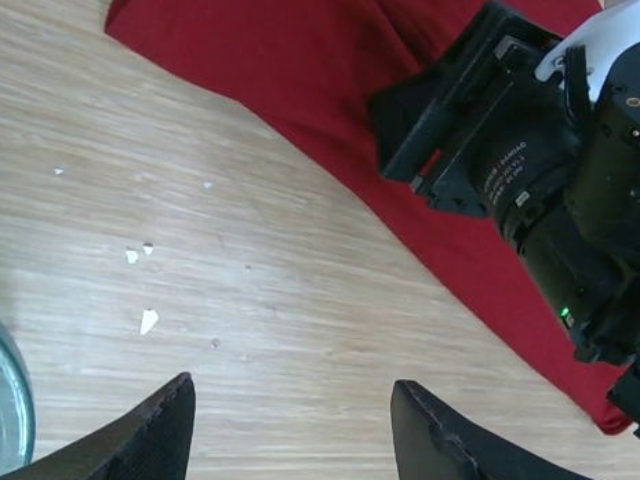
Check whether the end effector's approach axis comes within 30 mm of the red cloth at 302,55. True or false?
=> True
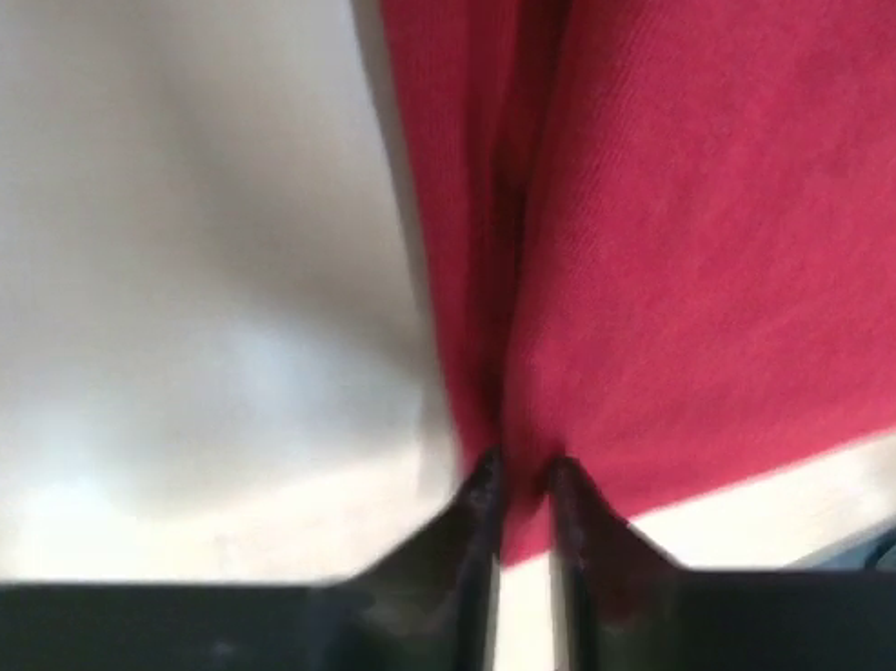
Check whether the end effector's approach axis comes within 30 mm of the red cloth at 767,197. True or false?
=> False
